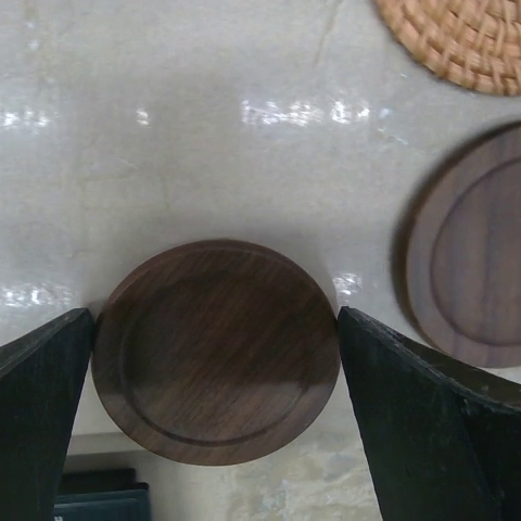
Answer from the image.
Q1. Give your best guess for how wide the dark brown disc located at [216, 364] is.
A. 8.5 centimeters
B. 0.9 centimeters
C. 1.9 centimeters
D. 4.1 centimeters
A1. A

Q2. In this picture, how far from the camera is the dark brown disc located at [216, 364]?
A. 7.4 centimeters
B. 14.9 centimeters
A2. B

